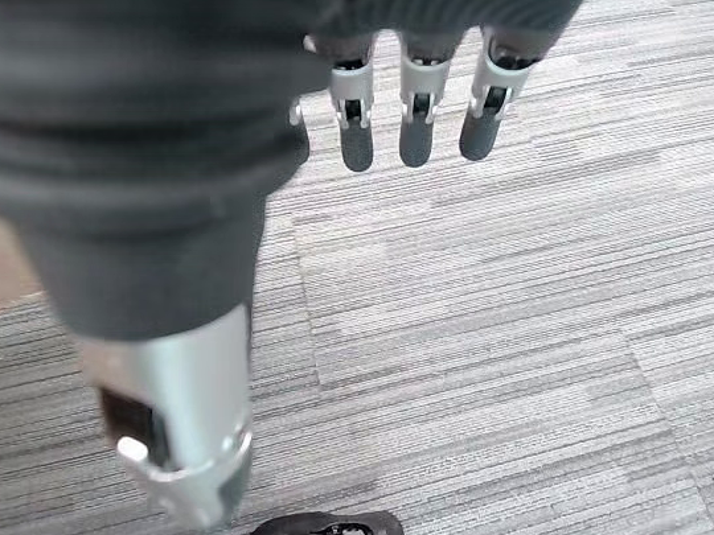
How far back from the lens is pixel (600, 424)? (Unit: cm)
50.2 cm
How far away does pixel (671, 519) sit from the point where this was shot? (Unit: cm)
46.3 cm
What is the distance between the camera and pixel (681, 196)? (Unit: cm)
63.7 cm
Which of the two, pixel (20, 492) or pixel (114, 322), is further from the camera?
pixel (20, 492)
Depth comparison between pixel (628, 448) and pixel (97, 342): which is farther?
pixel (628, 448)
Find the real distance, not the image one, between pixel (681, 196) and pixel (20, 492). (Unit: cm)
94.7 cm
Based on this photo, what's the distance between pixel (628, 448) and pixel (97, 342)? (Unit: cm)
58.7 cm
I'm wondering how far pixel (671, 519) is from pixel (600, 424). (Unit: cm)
11.3 cm
